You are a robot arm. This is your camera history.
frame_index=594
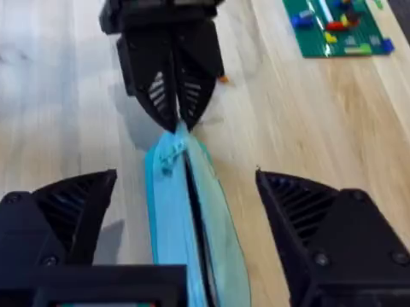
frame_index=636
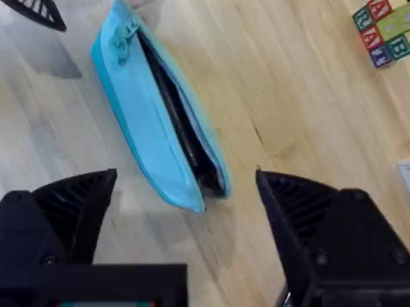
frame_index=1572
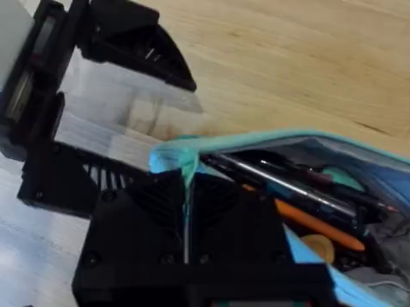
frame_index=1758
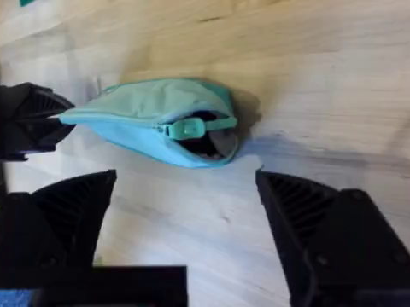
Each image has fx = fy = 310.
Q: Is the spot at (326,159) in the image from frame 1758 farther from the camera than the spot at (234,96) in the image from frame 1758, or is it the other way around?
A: spot at (234,96) in the image from frame 1758
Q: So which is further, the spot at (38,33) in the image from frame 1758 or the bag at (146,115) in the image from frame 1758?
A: spot at (38,33) in the image from frame 1758
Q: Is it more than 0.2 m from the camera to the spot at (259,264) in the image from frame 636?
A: yes
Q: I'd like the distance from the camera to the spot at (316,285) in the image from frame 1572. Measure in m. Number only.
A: 0.100
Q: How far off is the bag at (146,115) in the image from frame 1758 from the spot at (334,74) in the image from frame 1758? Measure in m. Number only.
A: 0.158
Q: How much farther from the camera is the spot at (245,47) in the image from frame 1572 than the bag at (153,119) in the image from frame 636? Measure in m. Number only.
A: 0.055
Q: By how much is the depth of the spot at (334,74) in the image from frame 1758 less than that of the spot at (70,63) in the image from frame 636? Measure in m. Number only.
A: 0.099
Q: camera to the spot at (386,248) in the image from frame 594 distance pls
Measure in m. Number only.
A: 0.120
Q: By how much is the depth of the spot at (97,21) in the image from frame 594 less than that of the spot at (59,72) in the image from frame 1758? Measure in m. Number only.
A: 0.107
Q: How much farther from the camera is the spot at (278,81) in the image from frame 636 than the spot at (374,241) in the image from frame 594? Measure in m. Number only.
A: 0.309
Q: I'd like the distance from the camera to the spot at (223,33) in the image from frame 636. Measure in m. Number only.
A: 0.416
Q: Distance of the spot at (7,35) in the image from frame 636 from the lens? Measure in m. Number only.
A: 0.336
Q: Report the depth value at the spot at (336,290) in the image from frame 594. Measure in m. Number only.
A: 0.108
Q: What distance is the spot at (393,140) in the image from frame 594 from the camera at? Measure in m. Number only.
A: 0.470
